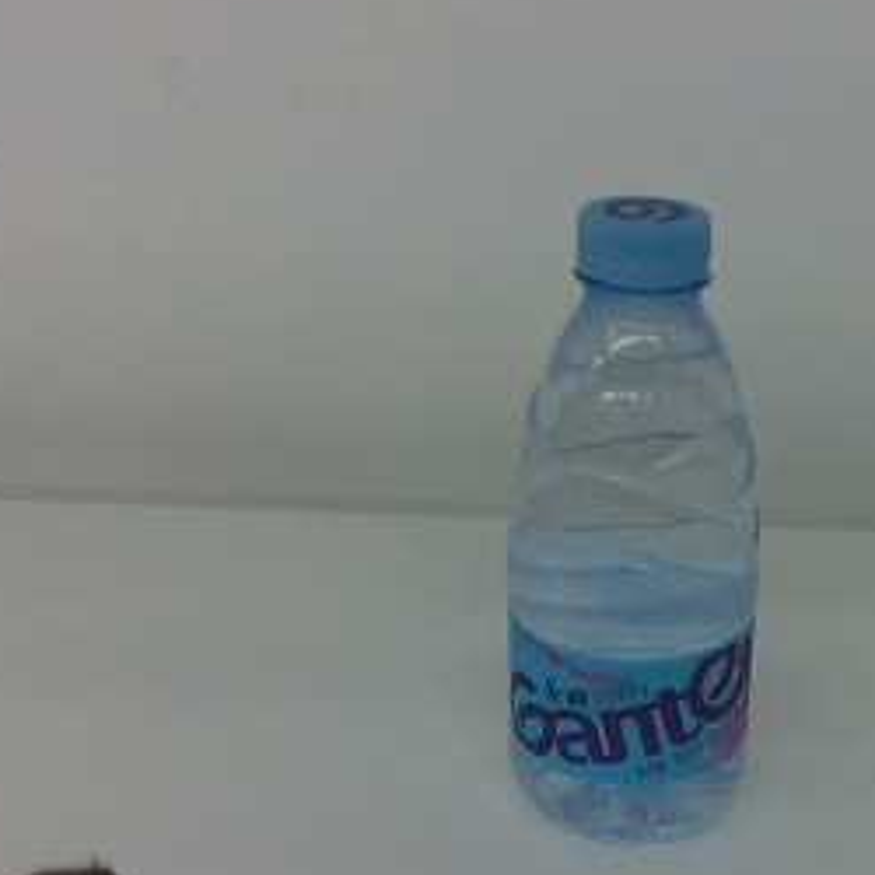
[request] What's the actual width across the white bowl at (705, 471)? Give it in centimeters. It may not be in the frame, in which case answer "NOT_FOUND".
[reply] NOT_FOUND
[request] How long is the bottle at (635, 523) physically? Give it in centimeters. It may not be in the frame, in which case answer "NOT_FOUND".
[reply] 16.8 centimetres
